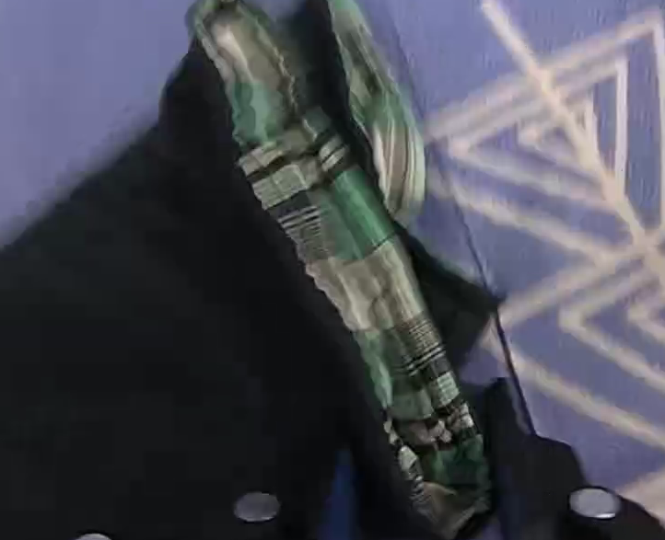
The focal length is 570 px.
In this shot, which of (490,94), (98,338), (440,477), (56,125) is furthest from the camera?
(56,125)

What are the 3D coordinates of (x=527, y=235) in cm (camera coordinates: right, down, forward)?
(4.7, -0.8, 13.3)

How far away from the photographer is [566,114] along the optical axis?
13.3cm

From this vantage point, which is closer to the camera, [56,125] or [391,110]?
[391,110]

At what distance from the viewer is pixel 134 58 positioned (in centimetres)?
19.7

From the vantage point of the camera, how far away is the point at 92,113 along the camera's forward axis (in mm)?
202

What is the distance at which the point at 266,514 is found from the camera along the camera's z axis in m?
0.08

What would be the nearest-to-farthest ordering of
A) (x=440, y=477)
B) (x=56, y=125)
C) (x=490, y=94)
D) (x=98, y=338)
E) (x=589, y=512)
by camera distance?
(x=589, y=512)
(x=440, y=477)
(x=490, y=94)
(x=98, y=338)
(x=56, y=125)

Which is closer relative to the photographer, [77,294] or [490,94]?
[490,94]

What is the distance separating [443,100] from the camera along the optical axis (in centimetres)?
14.7

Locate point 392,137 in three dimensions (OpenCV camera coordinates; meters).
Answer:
(0.014, -0.032, 0.135)

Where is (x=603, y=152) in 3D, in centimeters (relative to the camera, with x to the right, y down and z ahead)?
(6.7, -3.0, 12.7)

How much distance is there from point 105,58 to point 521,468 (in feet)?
0.68

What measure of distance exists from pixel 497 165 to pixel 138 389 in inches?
4.75

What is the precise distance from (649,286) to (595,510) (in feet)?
0.22

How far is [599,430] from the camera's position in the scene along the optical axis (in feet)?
0.39

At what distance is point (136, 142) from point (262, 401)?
0.334ft

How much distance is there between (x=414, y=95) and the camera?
15.0 centimetres

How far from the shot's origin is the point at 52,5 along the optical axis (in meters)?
0.23

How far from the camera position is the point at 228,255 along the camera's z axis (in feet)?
0.52

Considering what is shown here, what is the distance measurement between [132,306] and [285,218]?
0.07m

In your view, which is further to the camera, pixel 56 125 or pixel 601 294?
pixel 56 125

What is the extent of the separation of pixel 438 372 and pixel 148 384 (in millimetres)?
88
